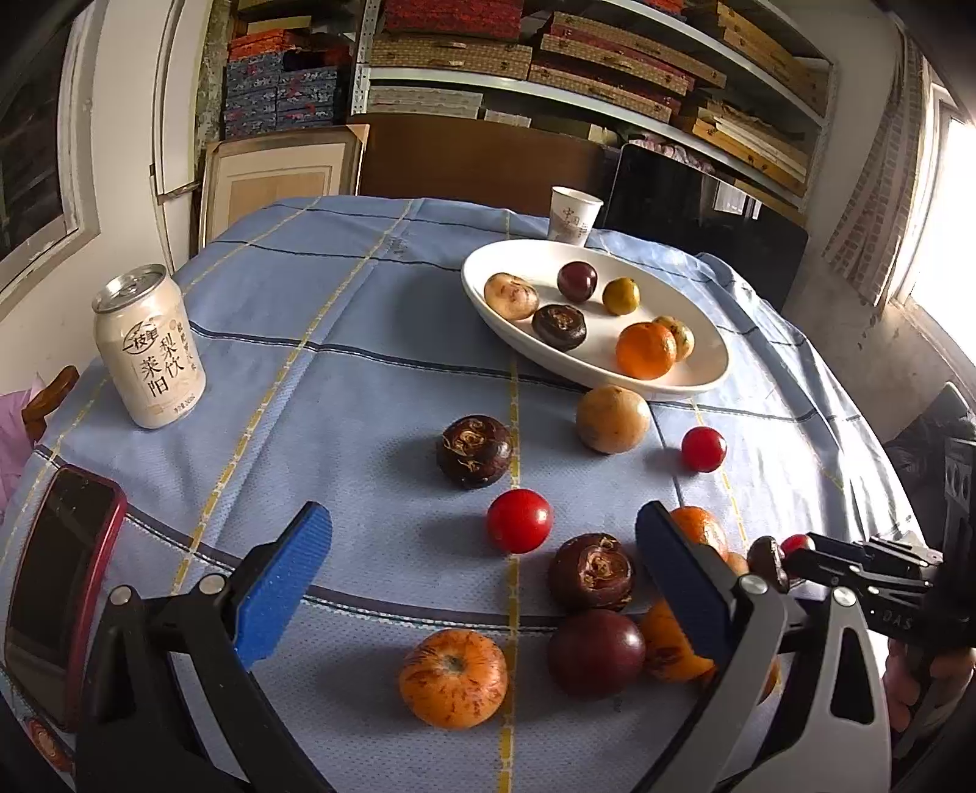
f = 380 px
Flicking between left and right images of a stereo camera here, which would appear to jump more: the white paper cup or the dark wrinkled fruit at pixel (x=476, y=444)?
the dark wrinkled fruit
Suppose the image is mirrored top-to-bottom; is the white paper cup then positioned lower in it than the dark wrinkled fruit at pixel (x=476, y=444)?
yes
